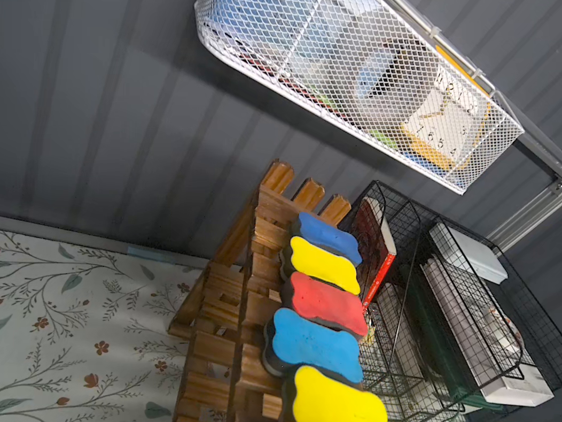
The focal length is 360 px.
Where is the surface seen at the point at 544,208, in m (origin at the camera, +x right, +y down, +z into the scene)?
(0.569, -0.003, 0.734)

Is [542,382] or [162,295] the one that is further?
[542,382]

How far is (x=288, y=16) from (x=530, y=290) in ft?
2.38

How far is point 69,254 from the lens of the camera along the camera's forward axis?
509 millimetres

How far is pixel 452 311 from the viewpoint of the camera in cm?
63.1

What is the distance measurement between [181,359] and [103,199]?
0.791 feet

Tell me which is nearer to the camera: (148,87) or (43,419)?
(43,419)

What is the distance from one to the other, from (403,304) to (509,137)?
15.28 inches

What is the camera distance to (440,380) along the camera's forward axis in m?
0.59

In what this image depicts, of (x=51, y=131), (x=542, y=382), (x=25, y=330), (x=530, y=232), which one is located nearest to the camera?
(x=25, y=330)

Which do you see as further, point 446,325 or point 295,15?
point 446,325

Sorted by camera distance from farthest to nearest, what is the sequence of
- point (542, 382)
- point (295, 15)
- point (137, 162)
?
point (542, 382) > point (137, 162) > point (295, 15)

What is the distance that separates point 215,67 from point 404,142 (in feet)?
0.78

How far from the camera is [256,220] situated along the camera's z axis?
0.25m

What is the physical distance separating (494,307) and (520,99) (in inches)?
12.99

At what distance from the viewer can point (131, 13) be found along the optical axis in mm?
397

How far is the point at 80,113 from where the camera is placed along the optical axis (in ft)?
1.49

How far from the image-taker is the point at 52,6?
1.255 feet

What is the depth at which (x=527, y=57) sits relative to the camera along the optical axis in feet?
1.69

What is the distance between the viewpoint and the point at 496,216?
2.497ft

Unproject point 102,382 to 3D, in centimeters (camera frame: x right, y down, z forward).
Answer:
(-20.5, 18.7, 42.2)

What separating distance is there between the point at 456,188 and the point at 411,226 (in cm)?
24.4

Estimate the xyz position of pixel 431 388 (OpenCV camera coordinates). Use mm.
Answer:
(271, 299, 606)
